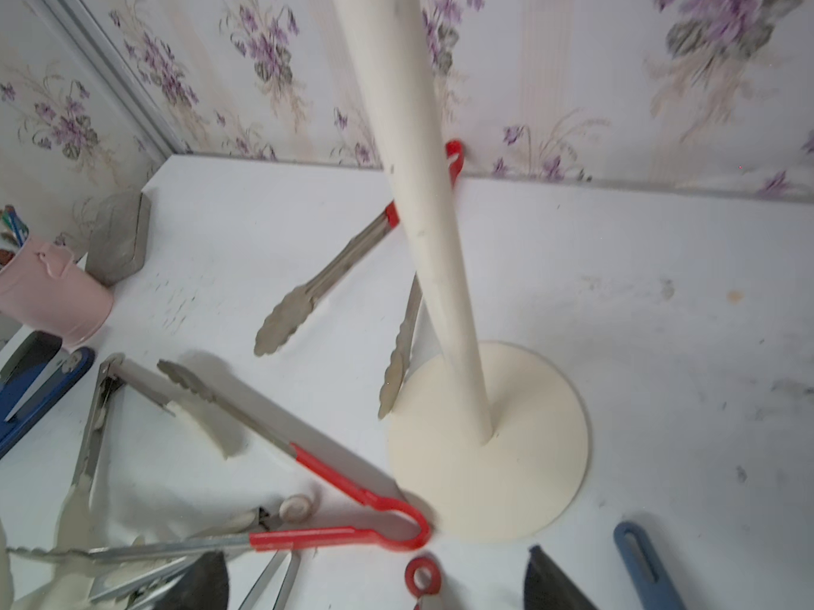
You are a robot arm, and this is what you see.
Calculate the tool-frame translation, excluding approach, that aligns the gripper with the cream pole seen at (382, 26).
Move the gripper 2mm to the right and 107mm up.
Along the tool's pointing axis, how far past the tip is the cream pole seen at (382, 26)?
43mm from the fingertips.
